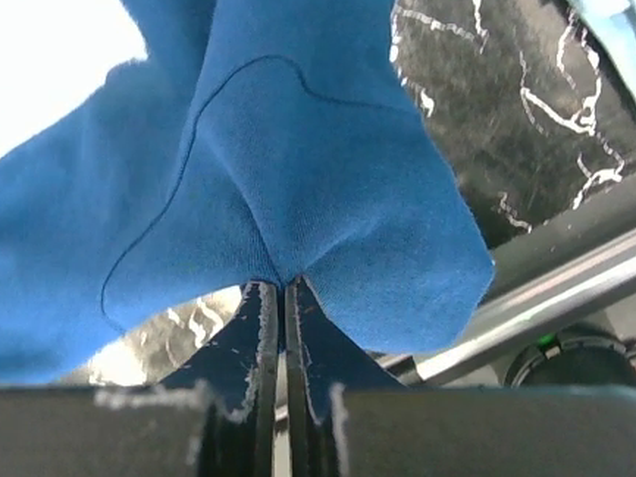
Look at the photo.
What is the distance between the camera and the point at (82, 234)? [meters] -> 0.262
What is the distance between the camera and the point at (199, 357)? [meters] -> 0.092
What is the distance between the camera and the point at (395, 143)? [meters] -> 0.164
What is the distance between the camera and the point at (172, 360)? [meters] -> 0.315
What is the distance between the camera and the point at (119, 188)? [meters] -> 0.253
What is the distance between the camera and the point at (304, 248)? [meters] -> 0.150
